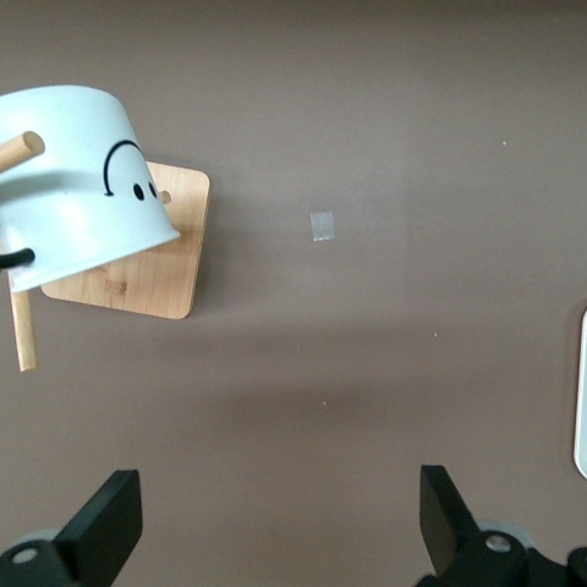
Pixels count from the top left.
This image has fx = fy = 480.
required vertical gripper shift to the wooden block near (x=151, y=281), wrist frame (cm; use signs: + is up): 5.0
wrist-cam TCP alignment to the cup (cm; positive means right and up): (-10.3, 10.2)
horizontal and vertical end effector correction for the small pale scrap (cm; use signs: + is right and up): (1.9, 11.6)
fingertip-to-wooden block near (x=151, y=281) lateral offset (cm; count right as positive): -16.4
